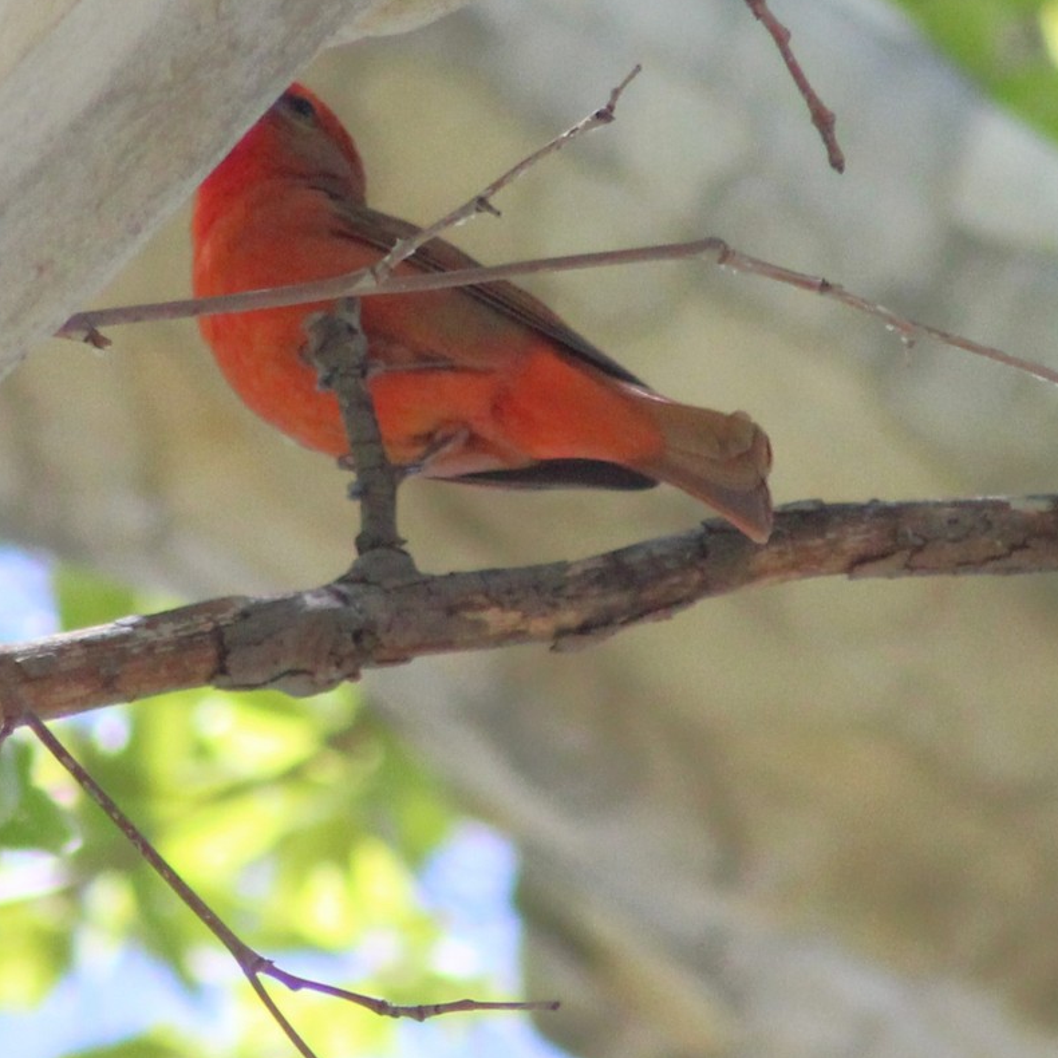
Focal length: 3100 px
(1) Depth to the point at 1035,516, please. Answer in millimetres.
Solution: 540mm
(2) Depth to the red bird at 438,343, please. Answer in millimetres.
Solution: 681mm
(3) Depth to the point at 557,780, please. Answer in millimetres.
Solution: 909mm
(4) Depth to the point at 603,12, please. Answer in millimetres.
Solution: 896mm
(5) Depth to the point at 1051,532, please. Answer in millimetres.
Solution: 541mm
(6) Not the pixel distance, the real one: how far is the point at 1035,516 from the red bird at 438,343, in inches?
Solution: 6.8in
